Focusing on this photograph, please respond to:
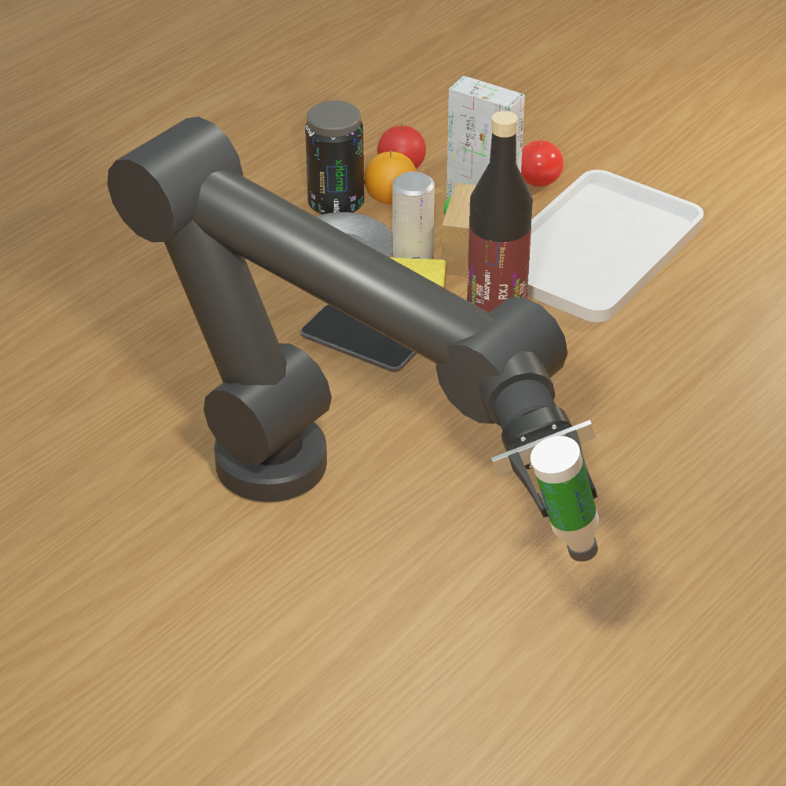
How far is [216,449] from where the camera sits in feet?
6.99

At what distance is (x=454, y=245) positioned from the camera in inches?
94.78

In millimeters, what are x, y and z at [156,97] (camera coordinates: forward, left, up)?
(2778, 354, 442)

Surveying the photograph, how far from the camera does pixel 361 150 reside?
2.49 m

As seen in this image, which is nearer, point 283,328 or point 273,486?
point 273,486

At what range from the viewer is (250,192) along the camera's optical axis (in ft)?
6.45

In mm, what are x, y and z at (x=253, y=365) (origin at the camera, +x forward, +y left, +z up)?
(2038, 153, 30)

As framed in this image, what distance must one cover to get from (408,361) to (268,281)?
0.25m

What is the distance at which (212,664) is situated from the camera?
192.7cm

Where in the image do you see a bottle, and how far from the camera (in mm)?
[500,223], 2221 mm

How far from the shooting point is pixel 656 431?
86.67 inches

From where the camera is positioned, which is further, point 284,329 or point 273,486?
point 284,329

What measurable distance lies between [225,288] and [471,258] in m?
0.40

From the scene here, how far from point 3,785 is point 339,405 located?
2.125 feet

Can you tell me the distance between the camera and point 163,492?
2.12 meters

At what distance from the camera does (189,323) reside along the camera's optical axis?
2362mm

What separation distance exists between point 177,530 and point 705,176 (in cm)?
97.9

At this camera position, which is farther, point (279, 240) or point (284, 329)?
point (284, 329)
